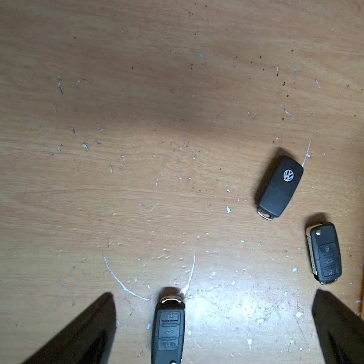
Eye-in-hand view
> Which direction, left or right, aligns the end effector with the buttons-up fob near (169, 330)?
left
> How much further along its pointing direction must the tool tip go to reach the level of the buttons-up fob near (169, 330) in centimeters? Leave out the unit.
6.5
